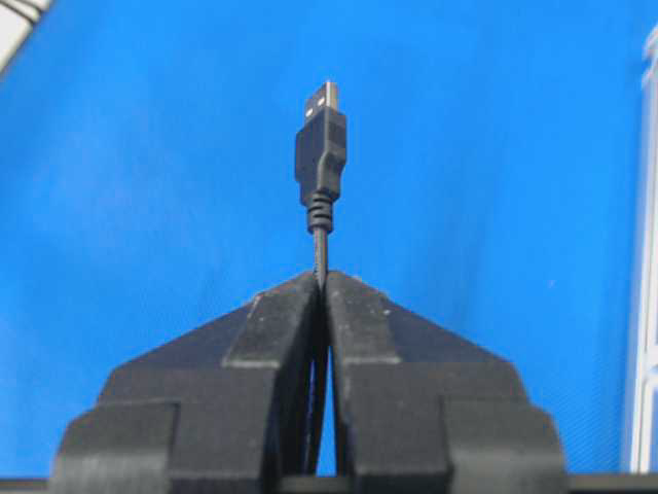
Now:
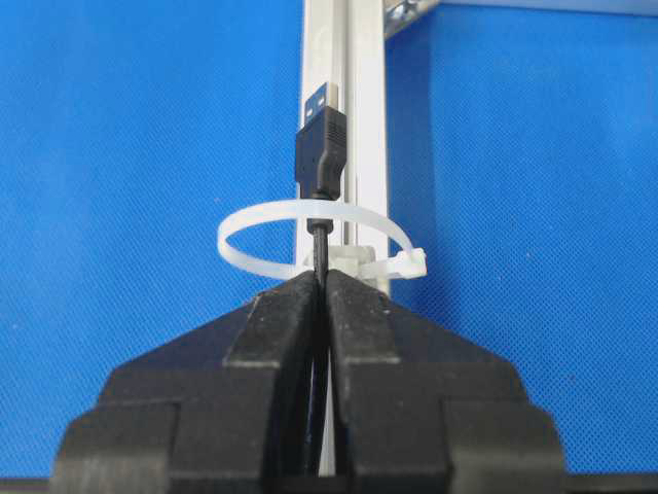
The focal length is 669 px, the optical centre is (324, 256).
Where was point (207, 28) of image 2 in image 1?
[547, 110]
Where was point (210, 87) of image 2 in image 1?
[549, 171]
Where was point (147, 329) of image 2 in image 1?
hidden
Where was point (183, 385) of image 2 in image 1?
on the gripper
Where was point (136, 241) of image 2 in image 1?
[476, 312]
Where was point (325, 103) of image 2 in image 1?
moved
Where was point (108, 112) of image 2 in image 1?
[452, 177]
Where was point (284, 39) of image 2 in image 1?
[622, 135]
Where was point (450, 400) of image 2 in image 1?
on the gripper
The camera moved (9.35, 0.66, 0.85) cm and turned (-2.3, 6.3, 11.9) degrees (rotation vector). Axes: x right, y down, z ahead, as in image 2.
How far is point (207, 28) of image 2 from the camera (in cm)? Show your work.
In image 1: (547, 110)
Lens distortion: small
Corrected for the turn = (547, 110) rotated by (2.3, -6.3, -11.9) degrees = (434, 51)
Disparity in x = 434 - 207 = 227 px
Pixels from centre = 434 - 324 = 110 px
Depth = (focal length * move right - pixels from centre * move ahead) / disparity = (669 * 9.35 - 110 * 0.85) / 227 = (6255.15 - 93.5) / 227 = 6161.65 / 227 = 27.1 cm
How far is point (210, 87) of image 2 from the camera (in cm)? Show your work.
In image 1: (549, 171)
Lens distortion: small
Corrected for the turn = (549, 171) rotated by (2.3, -6.3, -11.9) degrees = (447, 110)
Disparity in x = 447 - 210 = 237 px
Pixels from centre = 447 - 324 = 123 px
Depth = (focal length * move right - pixels from centre * move ahead) / disparity = (669 * 9.35 - 123 * 0.85) / 237 = (6255.15 - 104.55) / 237 = 6150.6 / 237 = 26.0 cm
